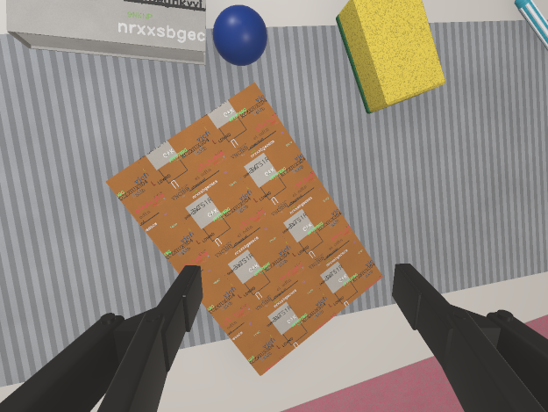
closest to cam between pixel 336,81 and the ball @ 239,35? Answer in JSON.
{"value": "ball @ 239,35"}
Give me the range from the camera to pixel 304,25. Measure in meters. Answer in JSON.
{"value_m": 0.29}
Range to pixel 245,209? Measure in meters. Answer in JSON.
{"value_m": 0.27}
